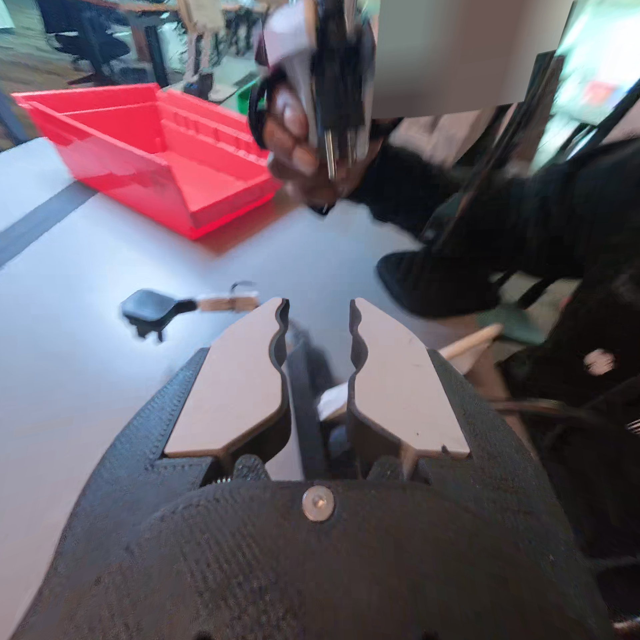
Pixel x=441, y=383 lies at roughly 8.1 centimeters from the camera.
The depth of pixel x=384, y=256 is 39.7 centimeters.
Pixel x=83, y=287 is at a depth of 29.4 centimeters.
Pixel x=358, y=117 is at a depth of 14.7 centimeters.
The range from the camera to pixel x=81, y=116 is 41.2 centimeters.
The distance from the camera to pixel x=627, y=443 is 20.0 centimeters.
The camera sees pixel x=535, y=456 at a depth of 25.3 centimeters.
The direct distance between pixel x=441, y=383 and pixel x=535, y=456 works out to 26.4 centimeters.
